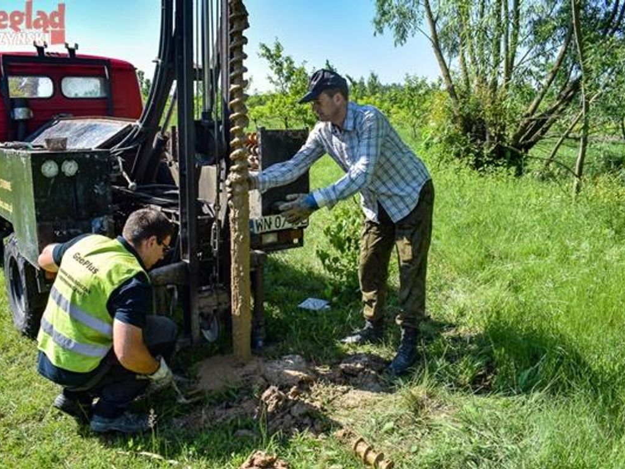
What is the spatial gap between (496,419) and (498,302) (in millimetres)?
1690

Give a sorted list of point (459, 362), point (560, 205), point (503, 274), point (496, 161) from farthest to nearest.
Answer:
point (496, 161), point (560, 205), point (503, 274), point (459, 362)

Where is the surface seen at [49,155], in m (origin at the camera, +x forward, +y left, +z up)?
(3.40, 1.56, 0.47)

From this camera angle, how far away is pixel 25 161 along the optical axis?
11.2 feet

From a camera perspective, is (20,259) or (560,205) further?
(560,205)

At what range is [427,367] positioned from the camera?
139 inches

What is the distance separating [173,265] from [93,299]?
2.88 ft

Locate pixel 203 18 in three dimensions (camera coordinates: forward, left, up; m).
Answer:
(3.55, 0.67, 1.33)

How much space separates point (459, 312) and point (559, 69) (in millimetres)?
7505

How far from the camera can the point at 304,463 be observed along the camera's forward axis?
269 centimetres

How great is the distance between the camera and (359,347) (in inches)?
160

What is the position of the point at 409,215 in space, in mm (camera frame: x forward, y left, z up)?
(3660, -613, 122)

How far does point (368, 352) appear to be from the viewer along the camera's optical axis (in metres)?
3.96

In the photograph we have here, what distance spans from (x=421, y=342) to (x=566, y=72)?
822 centimetres

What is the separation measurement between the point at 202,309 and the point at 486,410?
181 cm

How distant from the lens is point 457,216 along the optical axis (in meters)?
7.18

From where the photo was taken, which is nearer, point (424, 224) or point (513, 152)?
point (424, 224)

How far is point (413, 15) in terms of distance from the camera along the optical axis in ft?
39.5

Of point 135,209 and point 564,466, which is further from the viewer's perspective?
point 135,209

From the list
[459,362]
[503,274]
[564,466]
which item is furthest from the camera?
[503,274]

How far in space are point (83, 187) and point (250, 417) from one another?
175 centimetres

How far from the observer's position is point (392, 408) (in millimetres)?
3114

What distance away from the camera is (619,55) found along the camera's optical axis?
25.3ft
